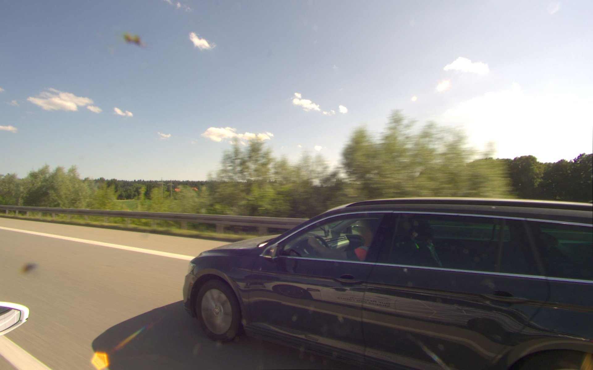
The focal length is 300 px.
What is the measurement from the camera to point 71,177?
3104 centimetres

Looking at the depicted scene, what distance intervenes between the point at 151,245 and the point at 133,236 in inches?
102

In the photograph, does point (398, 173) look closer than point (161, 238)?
No

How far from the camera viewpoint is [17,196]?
32.4 meters

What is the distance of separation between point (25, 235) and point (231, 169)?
9.06 m

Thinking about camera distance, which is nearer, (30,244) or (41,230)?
(30,244)

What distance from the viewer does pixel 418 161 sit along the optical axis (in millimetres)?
13263

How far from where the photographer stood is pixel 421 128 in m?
12.9

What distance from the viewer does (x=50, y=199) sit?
29363mm

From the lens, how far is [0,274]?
5656mm

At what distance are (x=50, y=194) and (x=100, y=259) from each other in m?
33.2

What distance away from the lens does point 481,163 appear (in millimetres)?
11422

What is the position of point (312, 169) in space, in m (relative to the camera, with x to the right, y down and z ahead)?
(0.76, -1.02, 15.30)

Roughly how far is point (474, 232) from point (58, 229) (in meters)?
15.5

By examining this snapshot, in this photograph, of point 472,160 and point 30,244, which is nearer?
point 30,244

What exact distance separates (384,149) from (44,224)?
1666 centimetres

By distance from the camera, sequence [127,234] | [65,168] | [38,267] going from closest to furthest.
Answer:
1. [38,267]
2. [127,234]
3. [65,168]

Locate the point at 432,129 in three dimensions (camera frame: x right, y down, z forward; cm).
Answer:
(665, -287, 1491)

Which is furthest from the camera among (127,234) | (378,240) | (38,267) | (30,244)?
(127,234)

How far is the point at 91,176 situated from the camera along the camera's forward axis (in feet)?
106

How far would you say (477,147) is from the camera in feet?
42.5

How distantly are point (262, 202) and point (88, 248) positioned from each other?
6.40 m

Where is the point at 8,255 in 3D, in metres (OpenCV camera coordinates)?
(-7.16, 1.54, 7.52)
